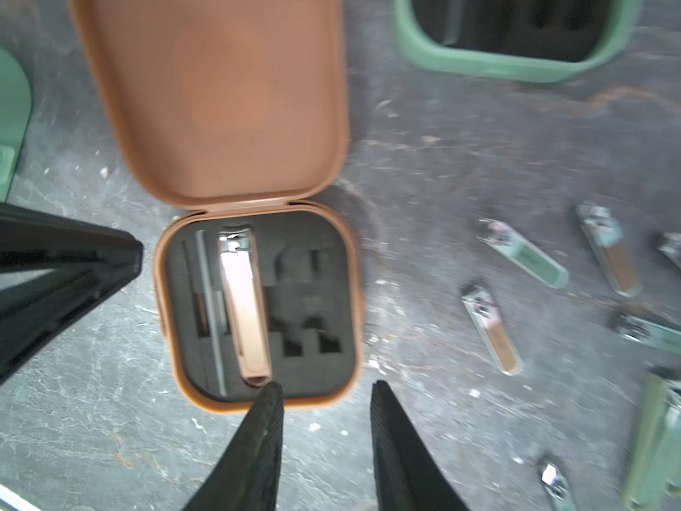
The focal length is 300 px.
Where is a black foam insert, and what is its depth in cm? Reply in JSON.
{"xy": [301, 247], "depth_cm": 17.1}
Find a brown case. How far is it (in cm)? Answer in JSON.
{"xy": [215, 60], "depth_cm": 15.5}
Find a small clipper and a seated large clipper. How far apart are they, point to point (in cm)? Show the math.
Small clipper: pixel (499, 236), depth ≈ 16.6 cm
Seated large clipper: pixel (239, 258), depth ≈ 16.8 cm
Difference across the image ≈ 14.5 cm
Depth difference = 16.8 - 16.6 = 0.2 cm
Straight-line distance = sqrt(difference across the image^2 + depth difference^2) = sqrt(14.5^2 + 0.2^2) = 14.5 cm
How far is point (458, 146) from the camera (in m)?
0.168
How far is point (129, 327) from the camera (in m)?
0.182
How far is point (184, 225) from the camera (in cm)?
16.5
